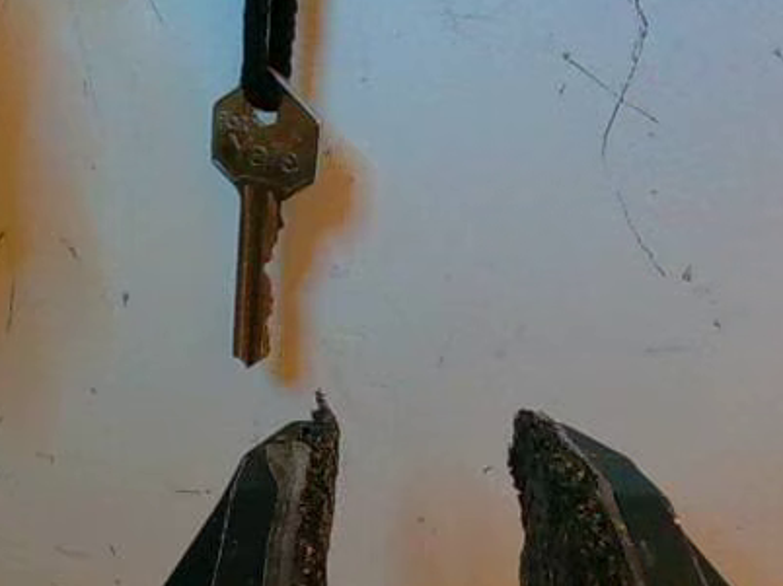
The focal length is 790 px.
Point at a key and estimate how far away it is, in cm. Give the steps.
Pixel: (261, 150)
Edge pixels: (265, 115), (265, 355)
Size in the image = 355 - 115 = 240 px
Actual size ≈ 4.7 cm
Depth = focal length · actual size / size in the image = 790 · 4.7 / 240 = 15.5 cm
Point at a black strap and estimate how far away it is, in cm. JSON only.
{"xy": [271, 10], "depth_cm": 13.2}
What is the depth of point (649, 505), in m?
0.081
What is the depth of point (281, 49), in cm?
13.5
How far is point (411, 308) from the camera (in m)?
0.152
